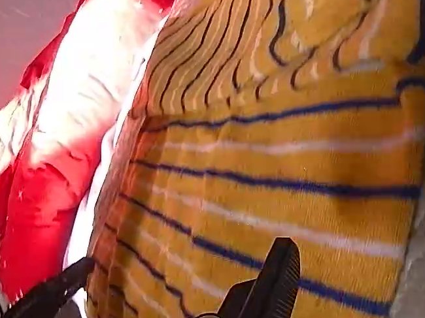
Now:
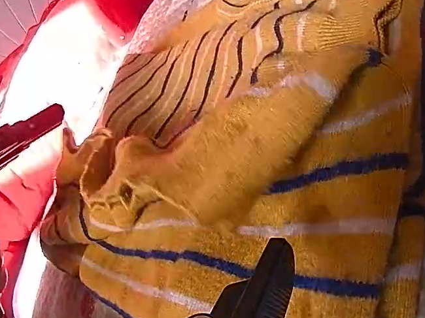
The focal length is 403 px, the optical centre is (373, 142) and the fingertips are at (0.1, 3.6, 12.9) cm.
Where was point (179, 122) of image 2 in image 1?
[216, 63]
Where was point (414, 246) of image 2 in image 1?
[418, 114]
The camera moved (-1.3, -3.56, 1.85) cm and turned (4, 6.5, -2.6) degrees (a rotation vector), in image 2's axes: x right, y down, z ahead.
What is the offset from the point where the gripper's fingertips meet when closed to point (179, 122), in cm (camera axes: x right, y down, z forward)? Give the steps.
In image 1: (216, 63)
Lens distortion: too large to triangulate
Estimated depth ≈ 27.4 cm
Right of the camera ≈ -14.4 cm
Down from the camera ≈ -1.5 cm
Offset = (right, down, depth) − fingertips = (-14.4, -1.5, 27.4) − (0.1, 3.6, 12.9) = (-14.5, -5.1, 14.5) cm
Would the fingertips close on that exact spot? no
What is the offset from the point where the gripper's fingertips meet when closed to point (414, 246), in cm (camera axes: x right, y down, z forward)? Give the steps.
In image 1: (418, 114)
Lens distortion: small
With the camera's turn undone = (418, 114) rotated by (-4, -6.5, 2.6) degrees = (373, 143)
Disparity in y = 143 − 246 = -103 px
Pixels from centre = 143 − 142 = 1 px
Depth = (focal length × move down − pixels from centre × move ahead) / disparity = (403 × (-3.56) − 1 × 1.85) / (-103) = (-1434.68 − 1.85) / (-103) = -1436.53 / (-103) = 13.9 cm
Right of the camera = (x − centre x) × depth / focal length = (414 − 373) × 13.9 / 403 = 1.4 cm
Down from the camera = (y − centre y) × depth / focal length = (246 − 142) × 13.9 / 403 = 3.6 cm
Offset = (right, down, depth) − fingertips = (1.4, 3.6, 13.9) − (0.1, 3.6, 12.9) = (1.3, 0.0, 1.0) cm
Would the fingertips close on that exact spot? maybe
